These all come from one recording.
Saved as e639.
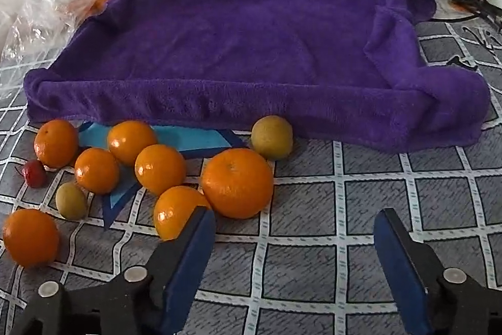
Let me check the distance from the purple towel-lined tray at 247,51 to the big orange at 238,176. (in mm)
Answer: That's roughly 145 millimeters.
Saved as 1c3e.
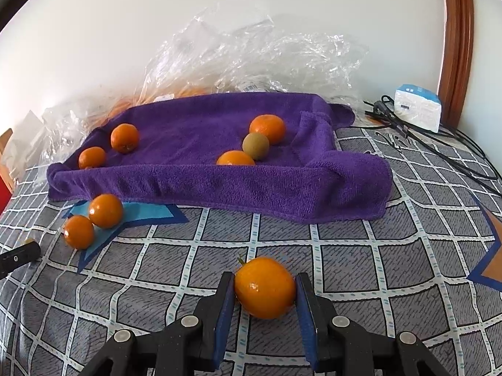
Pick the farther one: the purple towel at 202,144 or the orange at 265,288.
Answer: Looks like the purple towel.
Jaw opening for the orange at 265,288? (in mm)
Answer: Something like 31 millimeters.
